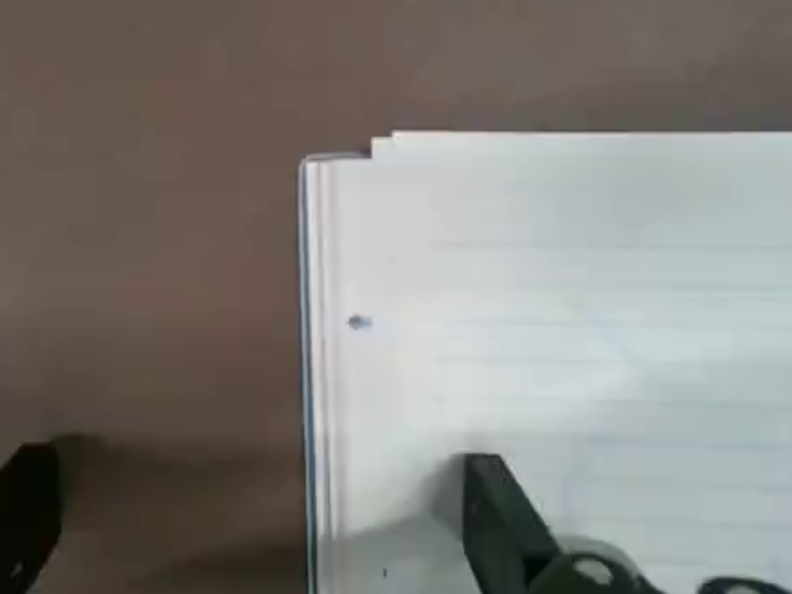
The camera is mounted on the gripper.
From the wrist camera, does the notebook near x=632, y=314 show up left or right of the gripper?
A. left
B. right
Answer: B.
